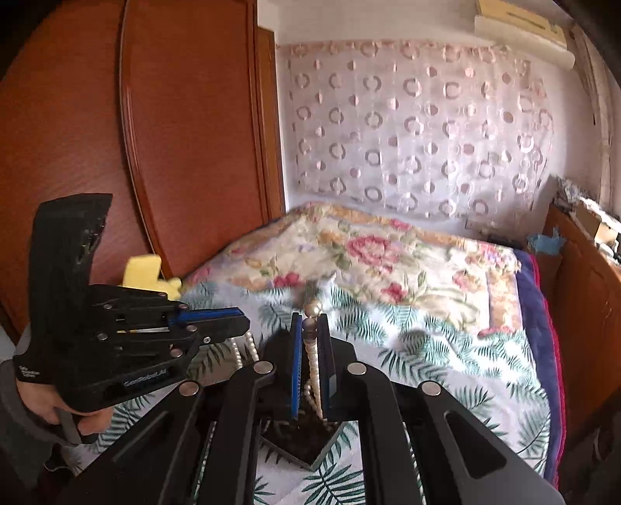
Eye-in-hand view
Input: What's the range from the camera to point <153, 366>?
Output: Roughly 0.093 meters.
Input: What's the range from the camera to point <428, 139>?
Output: Roughly 1.495 meters.
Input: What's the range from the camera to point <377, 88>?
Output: Roughly 1.462 meters.
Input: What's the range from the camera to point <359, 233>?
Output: Roughly 1.228 meters.
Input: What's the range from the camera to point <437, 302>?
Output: Roughly 0.760 meters.
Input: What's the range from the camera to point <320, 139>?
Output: Roughly 1.931 meters.
